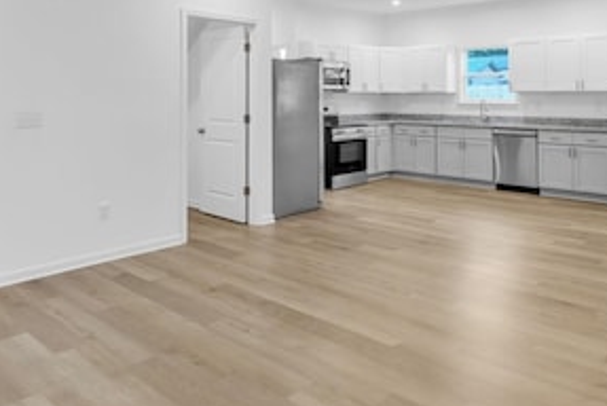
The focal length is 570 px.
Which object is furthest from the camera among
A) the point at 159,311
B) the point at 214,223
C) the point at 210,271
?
the point at 214,223

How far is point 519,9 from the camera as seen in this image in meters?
7.93

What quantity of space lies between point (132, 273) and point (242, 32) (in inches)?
102

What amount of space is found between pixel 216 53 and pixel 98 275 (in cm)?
264

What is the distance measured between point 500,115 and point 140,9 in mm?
5809

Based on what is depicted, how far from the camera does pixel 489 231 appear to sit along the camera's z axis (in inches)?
220

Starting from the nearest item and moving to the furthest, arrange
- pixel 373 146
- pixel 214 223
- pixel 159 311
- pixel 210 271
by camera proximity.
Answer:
pixel 159 311, pixel 210 271, pixel 214 223, pixel 373 146

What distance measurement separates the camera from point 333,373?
291 cm

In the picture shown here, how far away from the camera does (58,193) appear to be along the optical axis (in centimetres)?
441

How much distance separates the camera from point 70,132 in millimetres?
4389

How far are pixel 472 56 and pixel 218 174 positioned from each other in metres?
4.77

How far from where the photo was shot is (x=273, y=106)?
6.08m

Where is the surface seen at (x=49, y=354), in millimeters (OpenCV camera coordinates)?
(-1298, 742, 3198)

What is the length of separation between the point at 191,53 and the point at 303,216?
86.6 inches

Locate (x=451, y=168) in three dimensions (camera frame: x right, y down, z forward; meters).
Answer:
(2.23, -0.56, 8.42)

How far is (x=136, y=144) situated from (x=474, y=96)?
19.1 ft

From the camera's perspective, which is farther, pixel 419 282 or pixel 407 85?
pixel 407 85

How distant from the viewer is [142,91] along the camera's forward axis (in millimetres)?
4746

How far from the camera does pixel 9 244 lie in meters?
4.21

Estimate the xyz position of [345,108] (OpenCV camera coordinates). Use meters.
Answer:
(0.72, -1.60, 9.28)

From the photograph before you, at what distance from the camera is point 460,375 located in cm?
286

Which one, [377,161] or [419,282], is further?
[377,161]

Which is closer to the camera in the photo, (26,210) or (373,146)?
(26,210)
